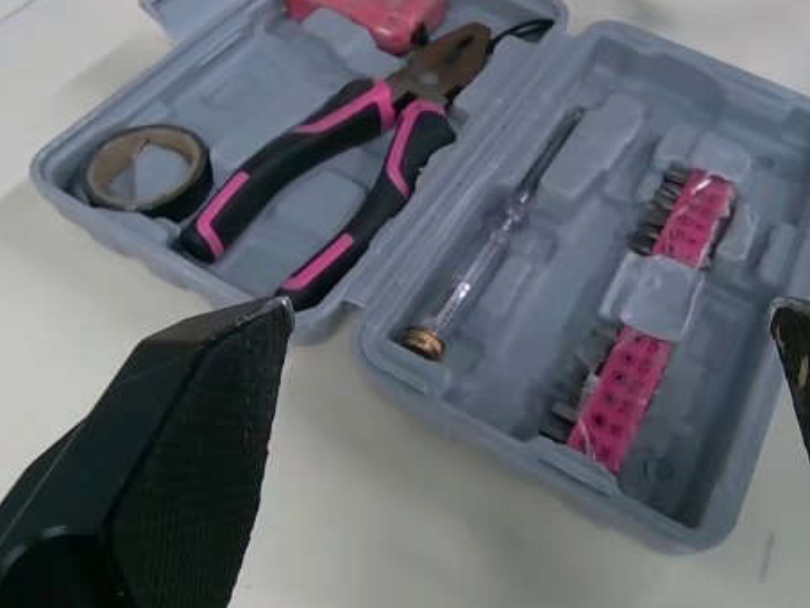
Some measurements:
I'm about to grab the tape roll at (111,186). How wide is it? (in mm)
44 millimeters
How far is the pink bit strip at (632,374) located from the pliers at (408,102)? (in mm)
137 millimeters
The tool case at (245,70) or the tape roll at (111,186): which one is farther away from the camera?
the tool case
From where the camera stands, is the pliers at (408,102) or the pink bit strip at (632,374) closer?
the pink bit strip
